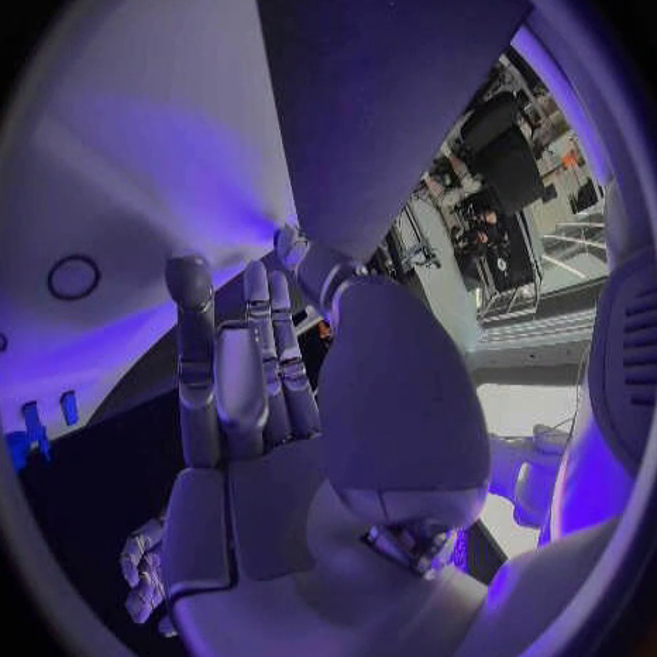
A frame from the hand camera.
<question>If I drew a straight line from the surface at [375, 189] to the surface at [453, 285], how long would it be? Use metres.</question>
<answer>3.202 m</answer>
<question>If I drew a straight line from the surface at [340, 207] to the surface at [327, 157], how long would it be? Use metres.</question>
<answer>0.058 m</answer>
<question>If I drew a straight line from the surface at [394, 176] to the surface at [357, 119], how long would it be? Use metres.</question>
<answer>0.082 m</answer>
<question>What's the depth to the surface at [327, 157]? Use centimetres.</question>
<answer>8.1 cm</answer>
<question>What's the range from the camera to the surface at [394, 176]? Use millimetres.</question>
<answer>133 mm</answer>
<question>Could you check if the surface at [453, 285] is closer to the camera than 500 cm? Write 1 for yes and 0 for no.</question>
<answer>1</answer>
